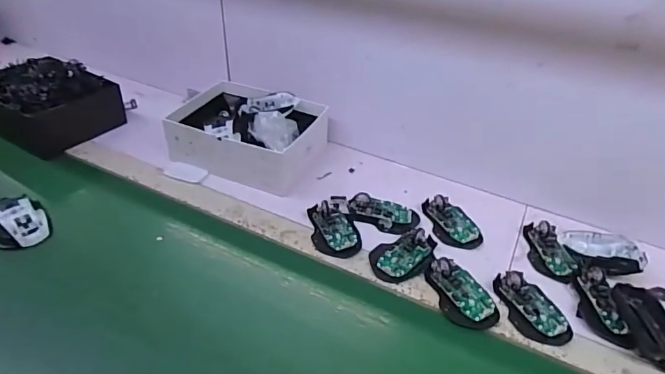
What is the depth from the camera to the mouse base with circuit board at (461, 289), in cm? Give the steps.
Edges: (429, 263), (491, 327)
Actual size across the view: about 12.1 cm
Size in pixels = sqrt((491 - 429)^2 + (327 - 263)^2) = 89 px
Focal length: about 460 px
Distance from the camera = focal length * actual size / size in pixels = 460 * 12.1 / 89 = 62.5 cm
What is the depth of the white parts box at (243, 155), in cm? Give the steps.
Edges: (165, 117), (320, 155)
Actual size across the view: about 29.9 cm
Size in pixels = sqrt((320 - 165)^2 + (155 - 117)^2) = 160 px
Distance from the camera = focal length * actual size / size in pixels = 460 * 29.9 / 160 = 86.0 cm
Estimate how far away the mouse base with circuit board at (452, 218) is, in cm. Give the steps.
Edges: (426, 198), (475, 248)
Actual size across the view: about 11.3 cm
Size in pixels = sqrt((475 - 426)^2 + (248 - 198)^2) = 70 px
Distance from the camera = focal length * actual size / size in pixels = 460 * 11.3 / 70 = 74.3 cm
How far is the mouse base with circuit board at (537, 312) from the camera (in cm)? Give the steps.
Edges: (497, 274), (564, 344)
Actual size across the view: about 12.9 cm
Size in pixels = sqrt((564 - 497)^2 + (344 - 274)^2) = 97 px
Distance from the camera = focal length * actual size / size in pixels = 460 * 12.9 / 97 = 61.2 cm
